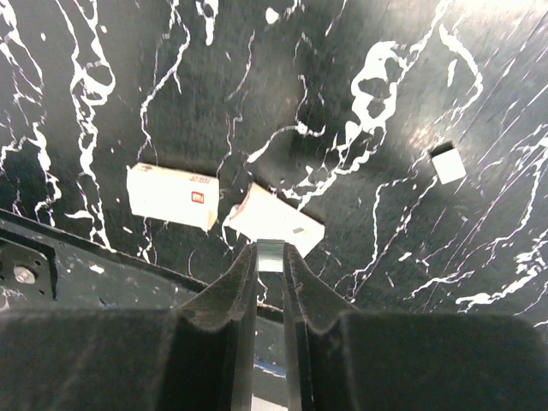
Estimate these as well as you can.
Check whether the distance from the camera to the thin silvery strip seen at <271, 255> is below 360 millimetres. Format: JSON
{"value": true}
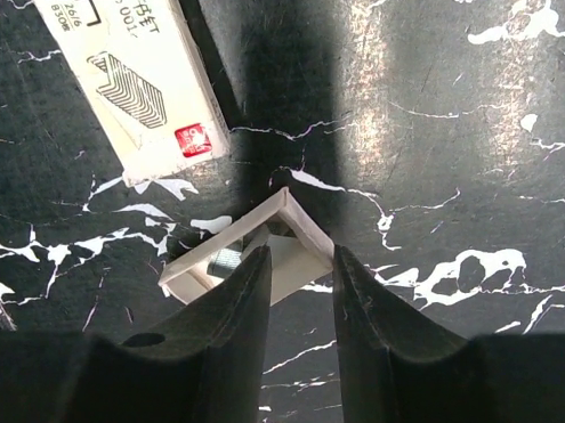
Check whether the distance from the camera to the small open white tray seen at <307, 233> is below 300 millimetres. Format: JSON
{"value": true}
